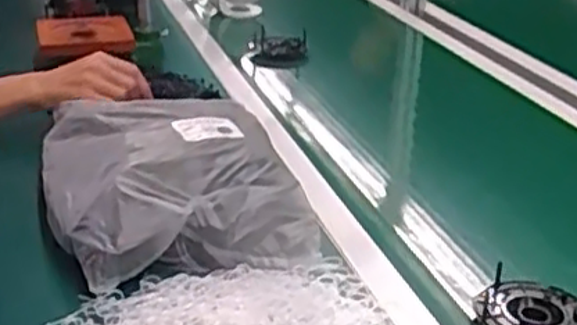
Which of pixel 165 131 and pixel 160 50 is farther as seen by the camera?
pixel 160 50

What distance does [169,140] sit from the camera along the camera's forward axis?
0.868 metres

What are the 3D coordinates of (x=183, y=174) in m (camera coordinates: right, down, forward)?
(-0.104, 0.012, 0.827)

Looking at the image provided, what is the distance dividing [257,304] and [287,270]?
74 millimetres

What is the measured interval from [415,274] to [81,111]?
452mm

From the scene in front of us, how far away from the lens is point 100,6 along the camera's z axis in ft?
4.881

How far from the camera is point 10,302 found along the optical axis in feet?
2.460

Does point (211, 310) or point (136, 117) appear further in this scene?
point (136, 117)

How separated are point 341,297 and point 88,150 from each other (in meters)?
0.334

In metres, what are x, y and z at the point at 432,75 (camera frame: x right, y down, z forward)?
(0.294, -0.177, 1.739)

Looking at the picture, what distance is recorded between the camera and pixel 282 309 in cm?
70.9

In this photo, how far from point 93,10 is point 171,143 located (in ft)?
2.295

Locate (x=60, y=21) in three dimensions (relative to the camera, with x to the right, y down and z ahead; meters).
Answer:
(-0.391, -0.242, 1.429)

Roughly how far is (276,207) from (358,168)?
24.5cm

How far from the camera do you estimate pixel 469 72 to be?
1.644 m

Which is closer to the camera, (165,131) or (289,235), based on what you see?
(289,235)

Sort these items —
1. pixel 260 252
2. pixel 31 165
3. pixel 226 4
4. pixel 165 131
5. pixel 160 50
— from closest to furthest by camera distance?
1. pixel 260 252
2. pixel 165 131
3. pixel 31 165
4. pixel 160 50
5. pixel 226 4

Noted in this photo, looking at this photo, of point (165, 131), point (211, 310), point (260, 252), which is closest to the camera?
point (211, 310)

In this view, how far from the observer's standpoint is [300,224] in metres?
0.816

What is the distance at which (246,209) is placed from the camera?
0.811 m

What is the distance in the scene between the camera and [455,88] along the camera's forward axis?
5.433 feet

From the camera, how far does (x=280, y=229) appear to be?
0.806 meters

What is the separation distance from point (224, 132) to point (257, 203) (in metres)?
0.130
